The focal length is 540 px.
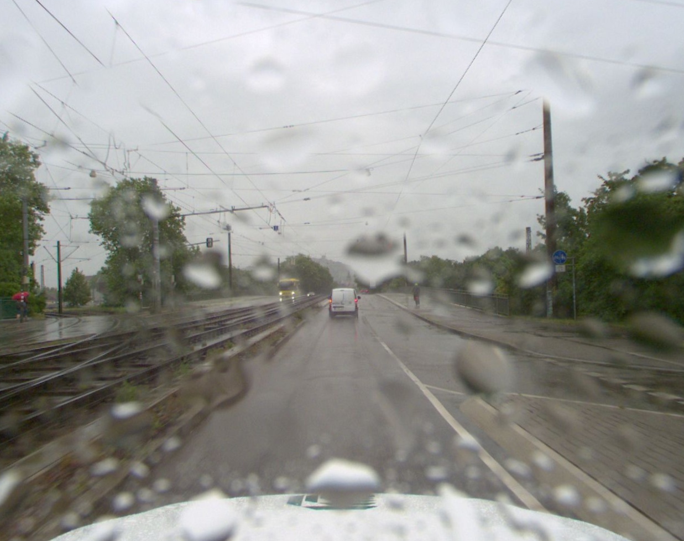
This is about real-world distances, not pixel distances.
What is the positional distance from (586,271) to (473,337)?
738 centimetres

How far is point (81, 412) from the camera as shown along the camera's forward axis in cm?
668

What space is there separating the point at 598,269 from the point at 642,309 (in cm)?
289

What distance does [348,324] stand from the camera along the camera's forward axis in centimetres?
3103

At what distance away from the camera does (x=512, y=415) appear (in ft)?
19.5

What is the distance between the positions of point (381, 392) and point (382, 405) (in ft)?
3.08

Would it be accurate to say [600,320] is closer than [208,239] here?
Yes

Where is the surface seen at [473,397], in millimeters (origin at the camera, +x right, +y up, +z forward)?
(1722, -1661, 7102)

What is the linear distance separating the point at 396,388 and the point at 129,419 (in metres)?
4.35

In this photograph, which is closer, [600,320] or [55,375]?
[55,375]

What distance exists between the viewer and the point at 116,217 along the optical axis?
178 ft

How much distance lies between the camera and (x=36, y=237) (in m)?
41.6

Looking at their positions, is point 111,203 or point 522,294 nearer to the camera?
point 522,294

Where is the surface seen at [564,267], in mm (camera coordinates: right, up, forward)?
(9595, 116, 23586)

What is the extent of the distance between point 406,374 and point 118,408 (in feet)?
17.3

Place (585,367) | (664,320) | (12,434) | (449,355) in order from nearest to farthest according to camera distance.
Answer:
(12,434)
(585,367)
(449,355)
(664,320)

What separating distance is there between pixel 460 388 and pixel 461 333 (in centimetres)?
1139

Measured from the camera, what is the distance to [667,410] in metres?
6.13

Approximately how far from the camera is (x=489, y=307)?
33579 mm

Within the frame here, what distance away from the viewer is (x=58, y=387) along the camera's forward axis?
8.82m

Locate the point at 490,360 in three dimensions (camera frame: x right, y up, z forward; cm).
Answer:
(322, -195, 1172)

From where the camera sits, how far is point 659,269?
2063 centimetres

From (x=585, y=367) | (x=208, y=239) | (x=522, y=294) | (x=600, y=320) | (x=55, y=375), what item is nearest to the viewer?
(x=55, y=375)
